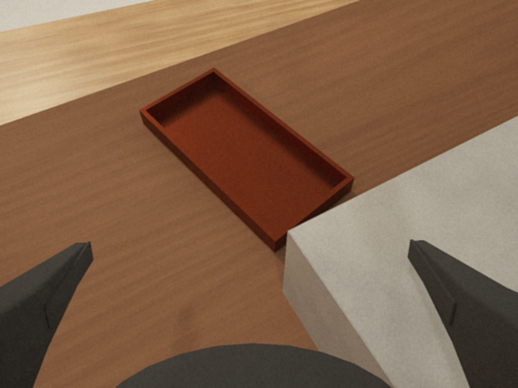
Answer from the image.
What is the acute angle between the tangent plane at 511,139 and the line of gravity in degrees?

90 deg

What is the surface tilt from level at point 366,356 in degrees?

90 deg

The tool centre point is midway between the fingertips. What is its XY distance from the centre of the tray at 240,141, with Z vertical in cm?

10.1 cm

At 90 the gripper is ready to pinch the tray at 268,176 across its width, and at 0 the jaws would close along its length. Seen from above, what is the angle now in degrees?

49 deg

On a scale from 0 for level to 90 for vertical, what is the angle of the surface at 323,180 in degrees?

0 deg

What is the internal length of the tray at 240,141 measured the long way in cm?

11.4 cm

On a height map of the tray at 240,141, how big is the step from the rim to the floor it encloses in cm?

0.9 cm

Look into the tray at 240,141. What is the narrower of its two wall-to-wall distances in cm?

5.2 cm

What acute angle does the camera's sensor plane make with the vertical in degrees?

55 deg

